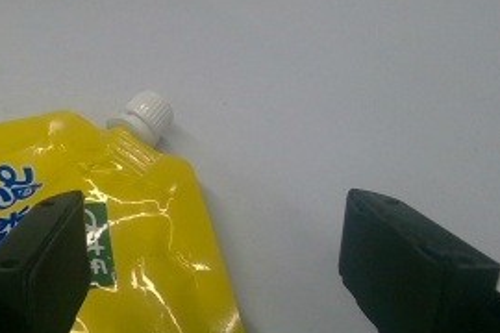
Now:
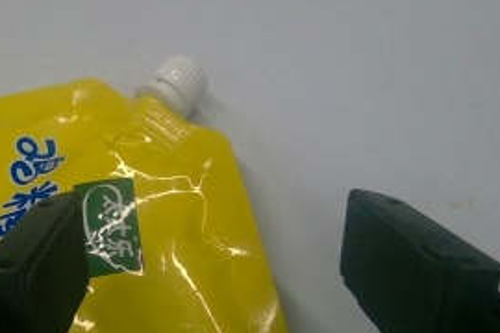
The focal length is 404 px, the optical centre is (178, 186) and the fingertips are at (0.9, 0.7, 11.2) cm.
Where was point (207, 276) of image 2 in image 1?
[174, 289]
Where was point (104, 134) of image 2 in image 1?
[79, 162]
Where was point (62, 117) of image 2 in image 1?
[38, 146]
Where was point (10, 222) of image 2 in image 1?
out of view
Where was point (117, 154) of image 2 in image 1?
[91, 181]
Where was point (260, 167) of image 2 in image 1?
[221, 191]
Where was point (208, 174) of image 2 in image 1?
[174, 198]
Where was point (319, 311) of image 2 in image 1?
[272, 320]
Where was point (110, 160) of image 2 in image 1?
[84, 186]
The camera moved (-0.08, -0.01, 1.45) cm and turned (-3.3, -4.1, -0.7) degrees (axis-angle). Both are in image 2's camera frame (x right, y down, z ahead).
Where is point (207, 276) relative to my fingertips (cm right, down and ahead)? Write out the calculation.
Match in image 1: (174, 289)
Lens distortion: small
With the camera's turn undone = (174, 289) rotated by (3.3, 4.1, 0.7) degrees = (202, 265)
Parallax in y = 265 − 276 = -11 px
Pixels from centre = 265 − 186 = 79 px
Depth = (focal length × move down − pixels from centre × move ahead) / parallax = (404 × (-0.01) − 79 × 1.45) / (-11) = (-4.04 − 114.55) / (-11) = -118.59 / (-11) = 10.8 cm
Right of the camera = (x − centre x) × depth / focal length = (207 − 178) × 10.8 / 404 = 0.8 cm
Down from the camera = (y − centre y) × depth / focal length = (276 − 186) × 10.8 / 404 = 2.4 cm
Offset = (right, down, depth) − fingertips = (0.8, 2.4, 10.8) − (0.9, 0.7, 11.2) = (-0.1, 1.7, -0.4) cm
Is that point where the fingertips would close? maybe
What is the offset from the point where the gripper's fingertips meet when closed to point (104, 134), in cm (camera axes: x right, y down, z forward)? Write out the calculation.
Match in image 1: (79, 162)
Lens distortion: small
With the camera's turn undone = (79, 162) rotated by (3.3, 4.1, 0.7) degrees = (109, 138)
Parallax in x = 109 − 104 = 5 px, too small to triangulate
Depth ≈ 14.5 cm
Right of the camera = (x − centre x) × depth / focal length = (104 − 178) × 14.5 / 404 = -2.7 cm
Down from the camera = (y − centre y) × depth / focal length = (134 − 186) × 14.5 / 404 = -1.9 cm
Offset = (right, down, depth) − fingertips = (-2.7, -1.9, 14.5) − (0.9, 0.7, 11.2) = (-3.6, -2.6, 3.3) cm
Is that point where the fingertips would close? no
